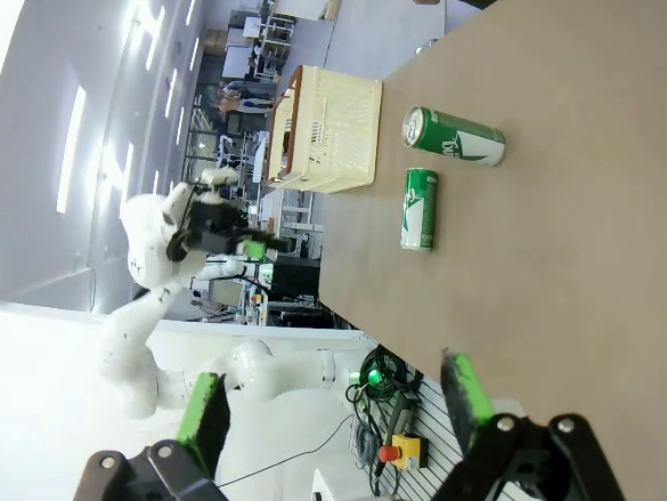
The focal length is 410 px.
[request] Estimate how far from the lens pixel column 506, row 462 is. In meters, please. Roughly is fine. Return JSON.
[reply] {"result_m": 0.09}
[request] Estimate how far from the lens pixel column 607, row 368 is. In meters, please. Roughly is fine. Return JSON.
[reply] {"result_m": 0.32}
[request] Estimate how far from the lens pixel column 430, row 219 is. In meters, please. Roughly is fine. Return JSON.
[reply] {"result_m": 0.66}
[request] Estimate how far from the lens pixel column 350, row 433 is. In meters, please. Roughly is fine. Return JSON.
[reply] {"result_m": 1.59}
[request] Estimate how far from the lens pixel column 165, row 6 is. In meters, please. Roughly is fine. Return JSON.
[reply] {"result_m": 4.63}
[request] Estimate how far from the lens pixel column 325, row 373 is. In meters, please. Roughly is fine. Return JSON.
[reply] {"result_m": 1.08}
